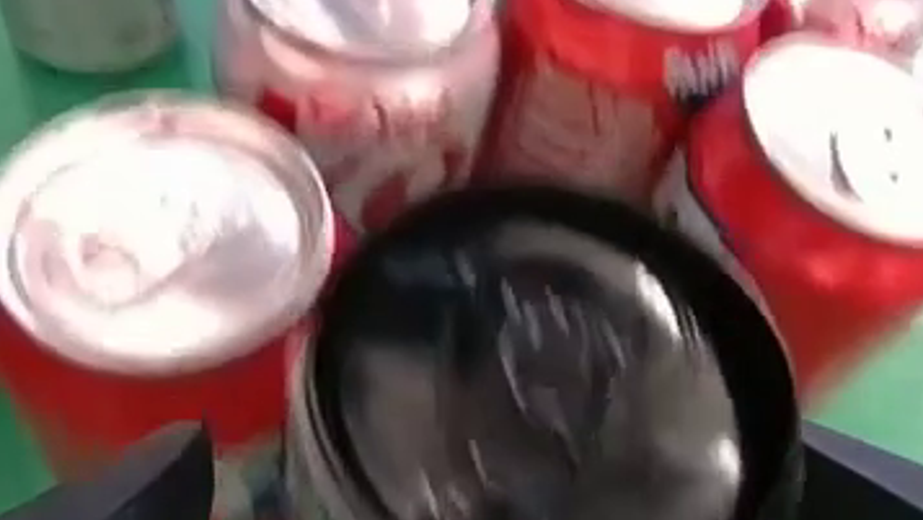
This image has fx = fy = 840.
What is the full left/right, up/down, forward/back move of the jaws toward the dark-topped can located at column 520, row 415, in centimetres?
Right 0.0 cm, up 1.2 cm, back 0.9 cm
